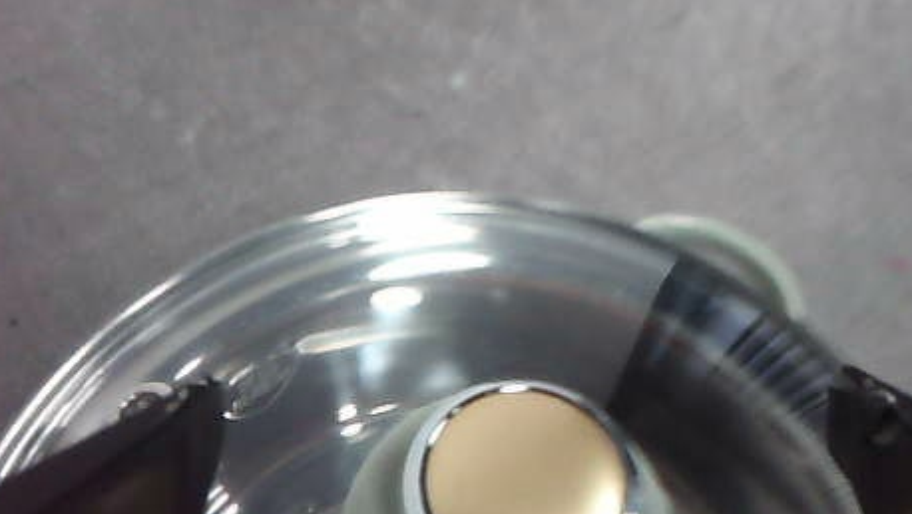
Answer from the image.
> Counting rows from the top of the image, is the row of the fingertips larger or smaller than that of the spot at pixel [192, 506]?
Smaller.
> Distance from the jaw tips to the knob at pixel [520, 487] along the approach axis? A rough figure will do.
3 cm.
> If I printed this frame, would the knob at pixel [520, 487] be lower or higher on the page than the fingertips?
Lower.
